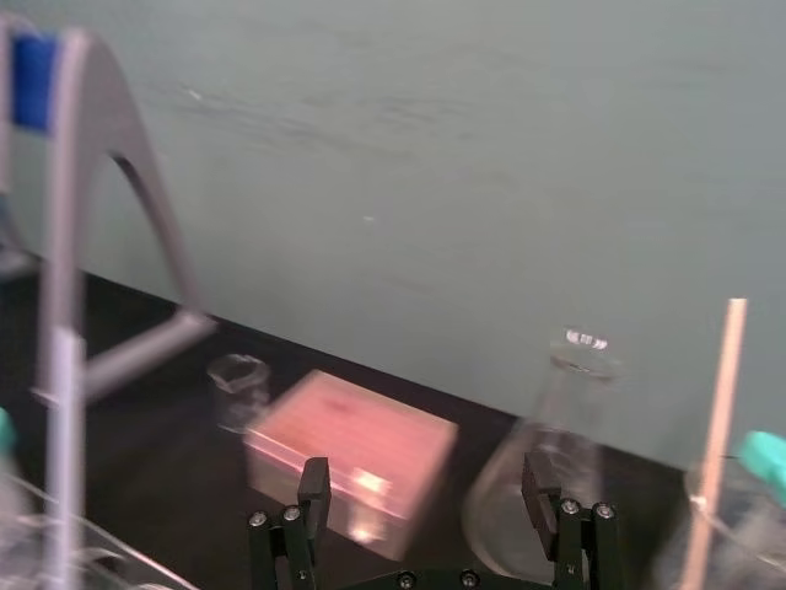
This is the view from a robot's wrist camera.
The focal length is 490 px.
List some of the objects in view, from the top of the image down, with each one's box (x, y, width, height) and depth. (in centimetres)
- gray plastic stand: [34, 30, 181, 372], 34.1 cm
- wooden stick: [680, 299, 67, 291], 26.1 cm
- glass erlenmeyer flask: [463, 328, 154, 256], 25.6 cm
- small glass beaker: [208, 354, 62, 79], 39.0 cm
- small glass beaker: [652, 458, 134, 132], 22.1 cm

